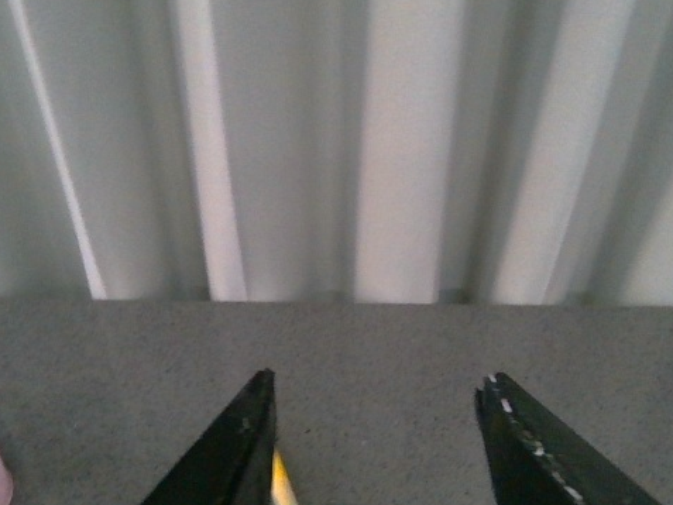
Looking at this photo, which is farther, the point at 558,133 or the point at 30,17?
the point at 558,133

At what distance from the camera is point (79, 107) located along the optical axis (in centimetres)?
49.6

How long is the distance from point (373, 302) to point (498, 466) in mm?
545

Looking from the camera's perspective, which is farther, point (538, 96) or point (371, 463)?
point (538, 96)

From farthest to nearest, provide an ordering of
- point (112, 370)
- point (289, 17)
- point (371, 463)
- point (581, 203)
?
point (581, 203)
point (112, 370)
point (289, 17)
point (371, 463)

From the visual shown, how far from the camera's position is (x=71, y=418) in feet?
1.528

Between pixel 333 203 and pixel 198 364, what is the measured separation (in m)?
0.219

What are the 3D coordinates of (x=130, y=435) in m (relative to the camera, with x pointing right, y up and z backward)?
(-0.169, -0.150, -0.451)

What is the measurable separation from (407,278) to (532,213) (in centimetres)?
14.5

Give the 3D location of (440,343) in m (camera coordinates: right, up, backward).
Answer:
(0.103, -0.091, -0.560)

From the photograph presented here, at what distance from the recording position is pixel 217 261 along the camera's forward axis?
1.958ft

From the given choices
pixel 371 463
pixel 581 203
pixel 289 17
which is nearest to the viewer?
pixel 371 463

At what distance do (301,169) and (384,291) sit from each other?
0.538 feet

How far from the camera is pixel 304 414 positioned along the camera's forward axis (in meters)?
0.475

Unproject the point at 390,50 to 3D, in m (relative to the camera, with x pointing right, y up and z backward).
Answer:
(0.046, 0.173, -0.484)

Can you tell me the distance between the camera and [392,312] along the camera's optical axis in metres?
0.603

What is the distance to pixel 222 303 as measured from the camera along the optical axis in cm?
61.1

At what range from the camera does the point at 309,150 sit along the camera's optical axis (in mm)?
563

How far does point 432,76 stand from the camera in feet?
1.600

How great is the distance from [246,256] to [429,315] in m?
0.203

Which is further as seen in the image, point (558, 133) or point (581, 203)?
point (581, 203)

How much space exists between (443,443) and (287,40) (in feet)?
1.202

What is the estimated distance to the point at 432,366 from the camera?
531 mm
